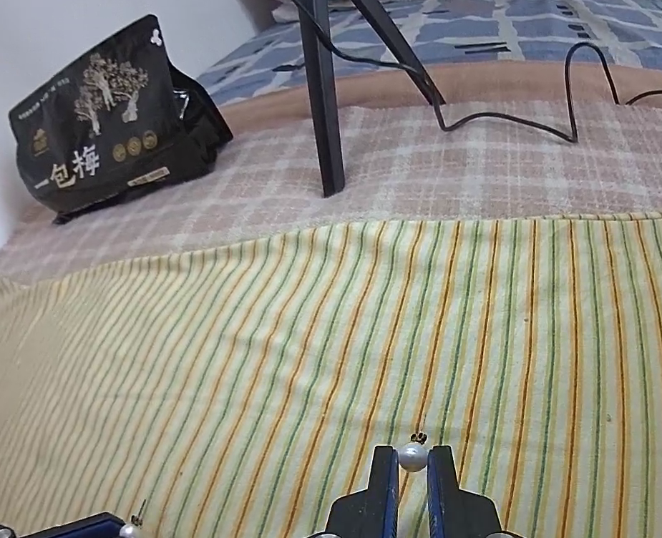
[request] Checking: how far is pixel column 585, row 222 from my camera right now? Answer in centimetres. Tell me briefly.
[reply] Maybe 19 cm.
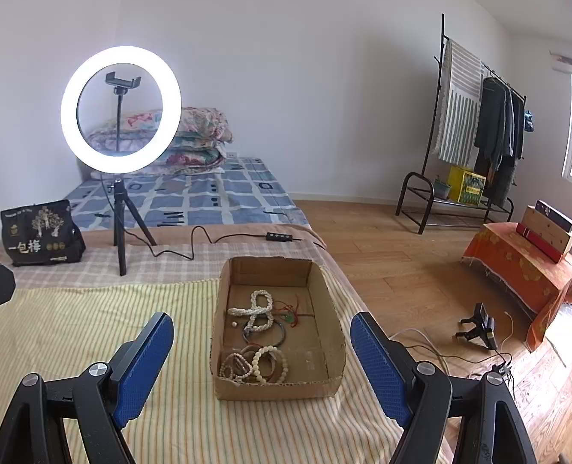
[request] Checking: how far is the small tripod at column 480, row 328 from my camera right now? Answer in centimetres. Tell me briefly.
[reply] Maybe 78 cm.
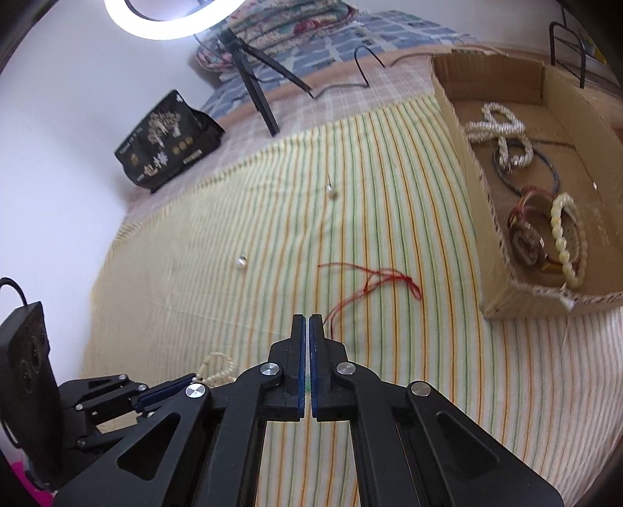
[request] Checking: how far is pixel column 254, row 371 from my camera right now? Answer in centimetres. Tell me briefly.
[reply] Maybe 8 cm.
